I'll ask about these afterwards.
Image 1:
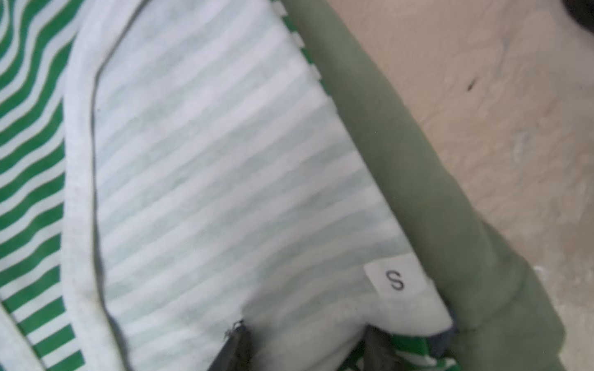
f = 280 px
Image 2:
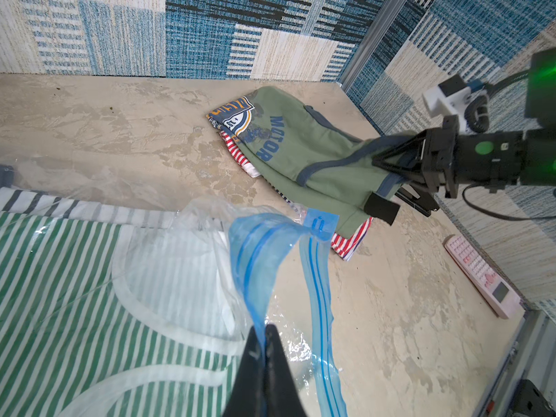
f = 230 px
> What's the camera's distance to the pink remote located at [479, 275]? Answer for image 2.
20 inches
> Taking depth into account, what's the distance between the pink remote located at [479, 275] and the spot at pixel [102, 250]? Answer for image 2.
26 inches
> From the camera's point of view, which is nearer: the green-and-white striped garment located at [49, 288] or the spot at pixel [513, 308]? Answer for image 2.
the green-and-white striped garment located at [49, 288]
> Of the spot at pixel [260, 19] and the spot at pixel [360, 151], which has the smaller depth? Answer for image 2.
the spot at pixel [360, 151]
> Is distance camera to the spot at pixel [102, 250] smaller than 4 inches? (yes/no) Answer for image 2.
no
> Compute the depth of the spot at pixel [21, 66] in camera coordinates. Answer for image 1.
4 inches
